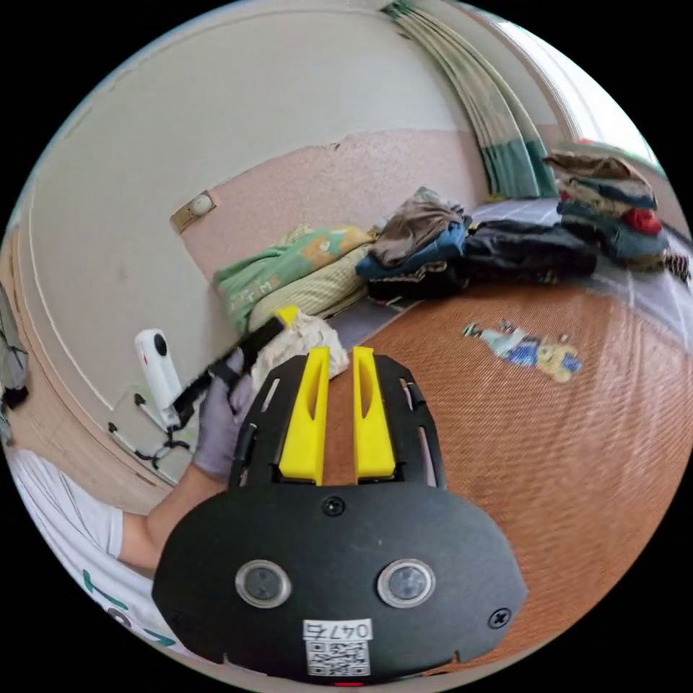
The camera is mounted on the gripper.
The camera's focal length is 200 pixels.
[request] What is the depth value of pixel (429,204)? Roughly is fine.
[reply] 0.50 m
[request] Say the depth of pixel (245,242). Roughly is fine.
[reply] 0.83 m
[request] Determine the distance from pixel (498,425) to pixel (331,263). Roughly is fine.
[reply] 0.69 m
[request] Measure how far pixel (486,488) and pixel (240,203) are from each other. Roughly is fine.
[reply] 1.23 m
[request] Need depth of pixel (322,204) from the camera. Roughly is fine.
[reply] 0.89 m
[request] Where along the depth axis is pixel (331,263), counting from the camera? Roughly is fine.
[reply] 0.69 m
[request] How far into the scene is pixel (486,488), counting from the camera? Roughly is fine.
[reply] 0.17 m
